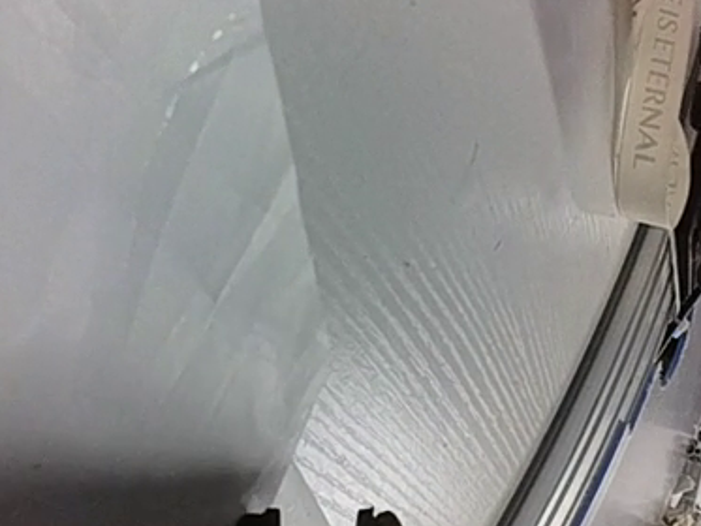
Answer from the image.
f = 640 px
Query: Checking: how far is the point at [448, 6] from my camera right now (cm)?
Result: 13.9 centimeters.
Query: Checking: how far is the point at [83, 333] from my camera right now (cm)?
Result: 8.7 centimeters.
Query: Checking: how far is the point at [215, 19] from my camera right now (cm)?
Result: 9.3 centimeters.
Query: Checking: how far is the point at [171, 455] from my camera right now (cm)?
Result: 10.4 centimeters.
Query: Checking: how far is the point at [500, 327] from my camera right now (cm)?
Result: 19.7 centimeters.
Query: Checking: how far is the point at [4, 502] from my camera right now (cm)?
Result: 8.1 centimeters.
